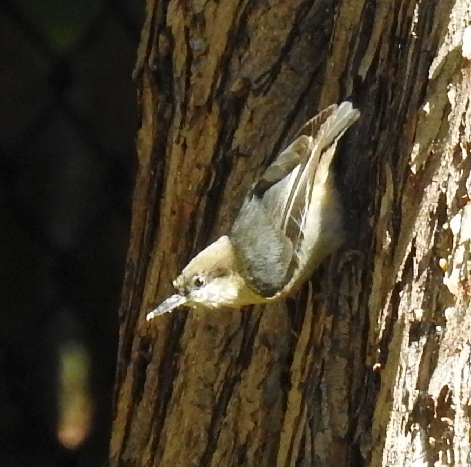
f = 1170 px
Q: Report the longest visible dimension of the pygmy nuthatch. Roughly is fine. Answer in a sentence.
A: I'd say 97 millimetres.
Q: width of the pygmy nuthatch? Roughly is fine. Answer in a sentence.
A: My estimate is 32 millimetres.
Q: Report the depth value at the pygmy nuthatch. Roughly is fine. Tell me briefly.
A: 392 millimetres from the camera.
